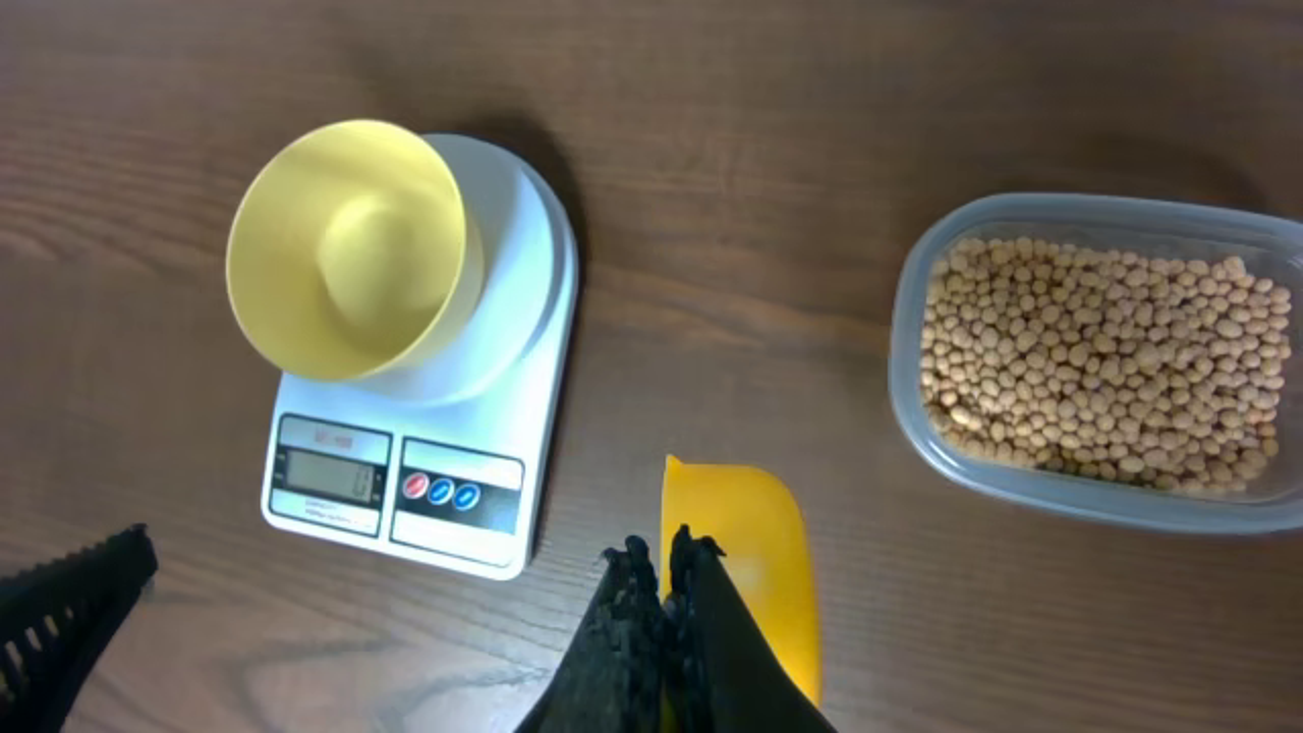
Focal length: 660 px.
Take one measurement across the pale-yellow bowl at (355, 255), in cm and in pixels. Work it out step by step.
True size ≈ 11.3 cm
Edge pixels: (233, 305), (462, 204)
Apparent size = √((462 - 233)² + (305 - 204)²) = 250 px
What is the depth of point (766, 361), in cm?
33.5
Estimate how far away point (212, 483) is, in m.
0.378
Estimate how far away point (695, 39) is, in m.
0.366
